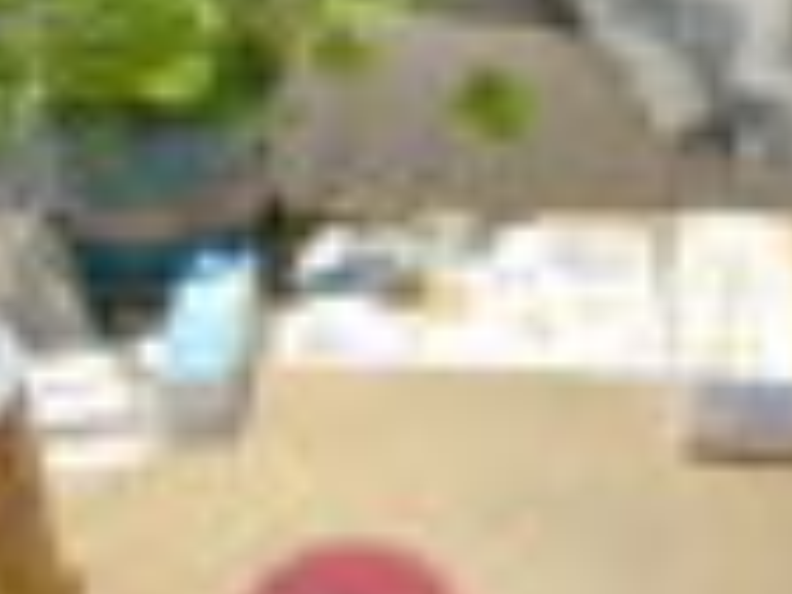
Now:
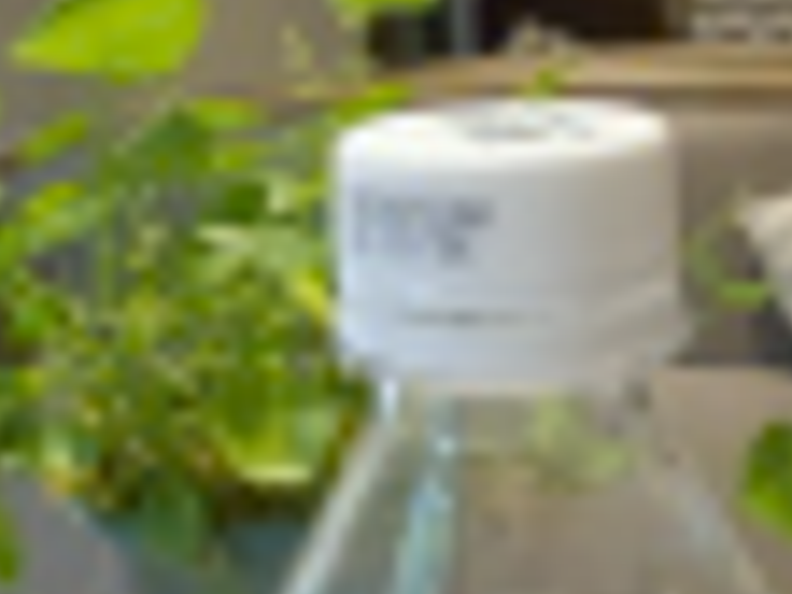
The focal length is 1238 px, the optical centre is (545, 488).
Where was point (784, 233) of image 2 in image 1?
out of view
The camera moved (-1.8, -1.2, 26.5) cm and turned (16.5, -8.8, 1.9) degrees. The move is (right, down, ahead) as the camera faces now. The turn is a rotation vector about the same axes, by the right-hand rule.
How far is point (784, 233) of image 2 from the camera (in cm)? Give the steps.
Same point in image 1: out of view, so can't triangulate
Depth ~ 128.3 cm
